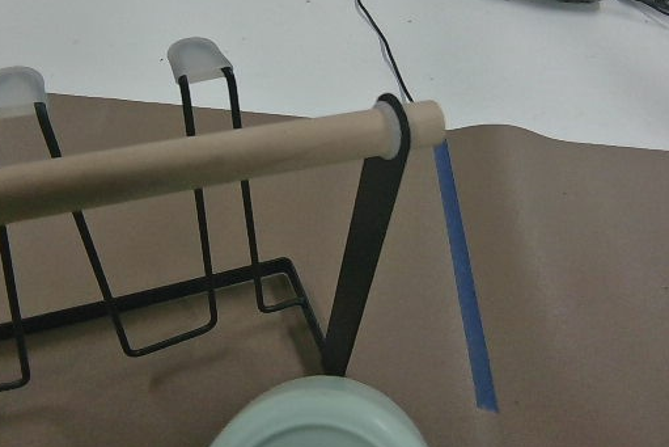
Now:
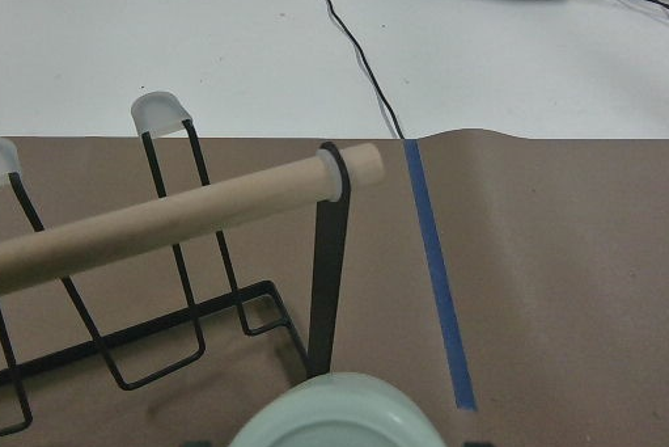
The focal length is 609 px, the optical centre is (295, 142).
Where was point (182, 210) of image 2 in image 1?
[227, 147]
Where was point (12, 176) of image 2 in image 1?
[38, 105]
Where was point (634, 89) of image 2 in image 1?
[662, 106]
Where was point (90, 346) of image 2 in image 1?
[99, 307]
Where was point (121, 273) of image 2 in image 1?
[131, 238]
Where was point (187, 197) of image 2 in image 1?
[233, 135]
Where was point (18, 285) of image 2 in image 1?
[44, 211]
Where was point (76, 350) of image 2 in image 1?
[83, 310]
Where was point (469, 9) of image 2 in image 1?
[498, 12]
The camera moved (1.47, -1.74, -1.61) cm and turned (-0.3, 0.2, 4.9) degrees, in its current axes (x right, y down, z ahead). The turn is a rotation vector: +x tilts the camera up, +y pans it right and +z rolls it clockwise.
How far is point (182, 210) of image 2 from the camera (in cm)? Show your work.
Same point in image 1: (227, 147)
Lens distortion: small
Corrected for the turn = (227, 147) rotated by (0.3, -0.2, -4.9) degrees = (225, 150)
Parallax in y = 150 - 210 = -60 px
Pixels from centre = 150 - 142 = 8 px
Depth = (focal length · move down - pixels from centre · move ahead) / parallax = (609 · (-1.74) - 8 · (-1.61)) / (-60) = (-1059.66 - (-12.88)) / (-60) = -1046.78 / (-60) = 17.4 cm
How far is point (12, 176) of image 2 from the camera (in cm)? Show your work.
Same point in image 1: (38, 105)
Lens distortion: small
Corrected for the turn = (38, 105) rotated by (0.3, -0.2, -4.9) degrees = (33, 124)
Parallax in y = 124 - 176 = -52 px
Pixels from centre = 124 - 142 = -18 px
Depth = (focal length · move down - pixels from centre · move ahead) / parallax = (609 · (-1.74) - (-18) · (-1.61)) / (-52) = (-1059.66 - 28.98) / (-52) = -1088.64 / (-52) = 20.9 cm
